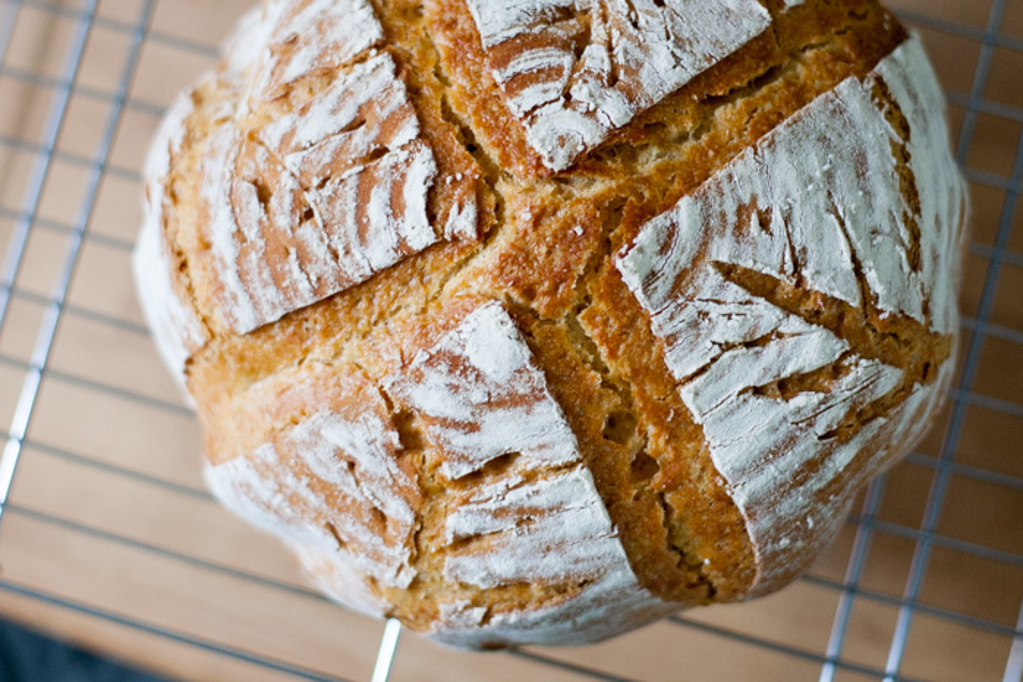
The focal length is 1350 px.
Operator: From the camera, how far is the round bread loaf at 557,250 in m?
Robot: approximately 0.350 m
